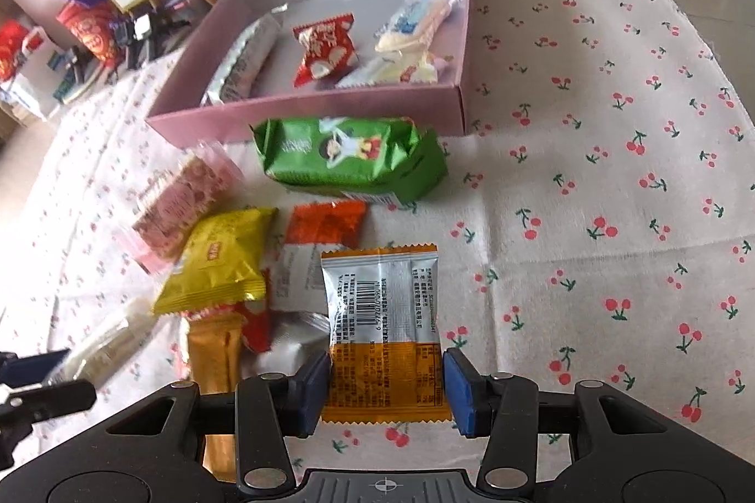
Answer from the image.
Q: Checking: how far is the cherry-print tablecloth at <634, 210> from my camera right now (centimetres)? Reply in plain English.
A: In camera coordinates, the cherry-print tablecloth has a depth of 19.3 cm.
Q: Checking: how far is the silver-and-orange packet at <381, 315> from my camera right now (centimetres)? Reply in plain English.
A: In camera coordinates, the silver-and-orange packet at <381, 315> has a depth of 13.7 cm.
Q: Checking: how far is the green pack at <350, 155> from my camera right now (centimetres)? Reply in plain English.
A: In camera coordinates, the green pack at <350, 155> has a depth of 20.2 cm.
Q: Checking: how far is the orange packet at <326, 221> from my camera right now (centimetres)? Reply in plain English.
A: In camera coordinates, the orange packet at <326, 221> has a depth of 23.7 cm.
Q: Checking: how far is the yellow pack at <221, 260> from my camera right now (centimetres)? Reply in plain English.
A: In camera coordinates, the yellow pack at <221, 260> has a depth of 21.4 cm.
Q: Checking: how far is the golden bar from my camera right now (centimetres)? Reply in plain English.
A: In camera coordinates, the golden bar has a depth of 19.9 cm.
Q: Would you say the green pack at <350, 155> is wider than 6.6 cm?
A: no
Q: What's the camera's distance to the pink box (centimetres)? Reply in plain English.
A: From the look of it, the pink box is 23.4 cm from the camera.
